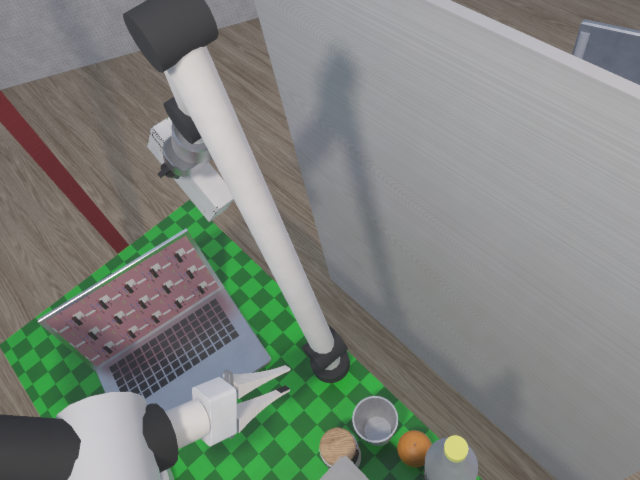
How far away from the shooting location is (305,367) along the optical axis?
3.609ft

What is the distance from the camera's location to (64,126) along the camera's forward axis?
9.904 feet

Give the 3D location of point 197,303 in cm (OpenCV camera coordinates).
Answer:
(-27.1, 14.1, 120.0)

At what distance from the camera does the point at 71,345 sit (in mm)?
1082

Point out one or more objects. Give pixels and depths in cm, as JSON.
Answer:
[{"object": "cup", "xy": [375, 420], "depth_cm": 102.0}, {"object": "laptop", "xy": [159, 326], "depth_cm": 117.9}]

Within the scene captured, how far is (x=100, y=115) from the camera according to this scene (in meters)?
3.024

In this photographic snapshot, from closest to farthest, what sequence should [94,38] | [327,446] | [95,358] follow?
1. [327,446]
2. [95,358]
3. [94,38]

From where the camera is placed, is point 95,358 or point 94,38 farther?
point 94,38

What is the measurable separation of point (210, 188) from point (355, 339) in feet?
4.223

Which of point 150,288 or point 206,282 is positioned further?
point 206,282

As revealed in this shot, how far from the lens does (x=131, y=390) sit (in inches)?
43.90

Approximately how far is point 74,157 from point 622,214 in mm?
2751

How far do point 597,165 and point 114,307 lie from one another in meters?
0.895

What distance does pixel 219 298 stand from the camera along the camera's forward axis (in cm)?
120.3

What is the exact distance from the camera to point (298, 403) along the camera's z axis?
1.063 m

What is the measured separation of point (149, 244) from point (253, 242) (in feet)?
3.560

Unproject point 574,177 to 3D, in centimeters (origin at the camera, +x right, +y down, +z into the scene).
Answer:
(37.4, -9.2, 79.6)

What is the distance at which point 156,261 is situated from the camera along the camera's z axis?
1076 mm
